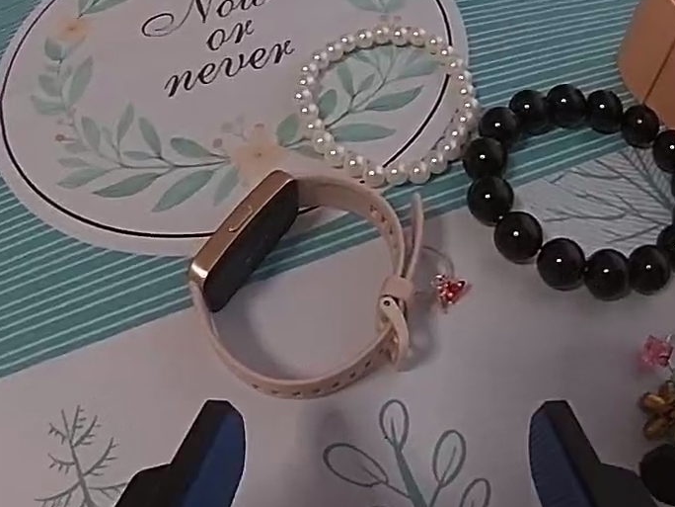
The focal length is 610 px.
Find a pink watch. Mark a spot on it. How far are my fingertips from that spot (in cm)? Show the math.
Where the fingertips would meet: at (387, 404), depth ≈ 13.1 cm
Pink watch: at (264, 215), depth ≈ 16.9 cm
Forward = object depth − fingertip depth = 16.9 − 13.1 = 3.8 cm
Right of the fingertips ≈ -3.5 cm
Down from the fingertips ≈ -4.3 cm
Distance = √(forward² + right² + down²) = √(3.8² + (-3.5)² + (-4.3)²) = 6.7 cm
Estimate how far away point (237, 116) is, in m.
0.214
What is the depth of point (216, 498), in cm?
10.0
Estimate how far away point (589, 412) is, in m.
0.167
